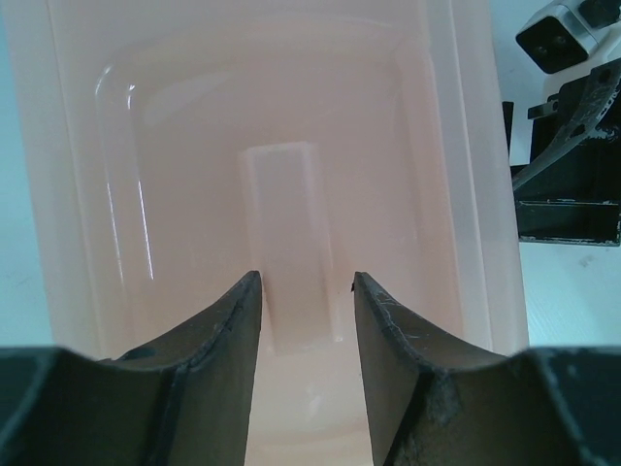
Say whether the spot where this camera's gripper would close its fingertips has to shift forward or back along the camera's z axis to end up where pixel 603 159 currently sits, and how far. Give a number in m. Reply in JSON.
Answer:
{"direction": "forward", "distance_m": 0.059}

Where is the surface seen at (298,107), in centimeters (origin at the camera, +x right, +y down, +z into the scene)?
(-0.8, -6.7, 19.9)

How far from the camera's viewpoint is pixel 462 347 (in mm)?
77

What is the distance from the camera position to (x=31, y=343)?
339mm

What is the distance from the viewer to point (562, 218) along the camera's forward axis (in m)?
0.22

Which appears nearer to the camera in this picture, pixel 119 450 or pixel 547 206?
pixel 119 450

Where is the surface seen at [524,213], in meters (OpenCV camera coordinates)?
(0.123, -0.012, 0.218)

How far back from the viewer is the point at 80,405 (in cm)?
3.8

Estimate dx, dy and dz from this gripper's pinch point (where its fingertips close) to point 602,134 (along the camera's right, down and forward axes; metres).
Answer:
(0.160, -0.073, 0.055)

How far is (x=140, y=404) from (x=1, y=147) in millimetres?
397

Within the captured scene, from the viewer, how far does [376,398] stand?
96mm

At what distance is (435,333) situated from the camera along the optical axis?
86 millimetres

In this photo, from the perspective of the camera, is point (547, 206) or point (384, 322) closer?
point (384, 322)

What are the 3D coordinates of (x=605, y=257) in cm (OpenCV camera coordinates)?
(30.1, 2.5, 38.5)

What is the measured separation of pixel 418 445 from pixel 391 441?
1.4 centimetres

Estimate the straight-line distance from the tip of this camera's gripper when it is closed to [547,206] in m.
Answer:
0.16

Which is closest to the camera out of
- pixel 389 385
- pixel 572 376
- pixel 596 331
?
pixel 572 376

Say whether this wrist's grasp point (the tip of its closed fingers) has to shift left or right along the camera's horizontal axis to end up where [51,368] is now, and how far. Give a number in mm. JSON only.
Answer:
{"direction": "left", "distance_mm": 21}

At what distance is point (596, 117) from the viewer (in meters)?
0.20

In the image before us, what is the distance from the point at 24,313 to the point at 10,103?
189 mm

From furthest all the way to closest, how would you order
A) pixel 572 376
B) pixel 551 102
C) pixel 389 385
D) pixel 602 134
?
pixel 551 102 > pixel 602 134 > pixel 389 385 > pixel 572 376

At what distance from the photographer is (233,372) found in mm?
90

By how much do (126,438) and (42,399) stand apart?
18mm

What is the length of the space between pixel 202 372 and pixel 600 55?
0.31m

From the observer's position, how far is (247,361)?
0.11 m

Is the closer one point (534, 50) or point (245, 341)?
point (245, 341)

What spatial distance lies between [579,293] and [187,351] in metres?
0.43
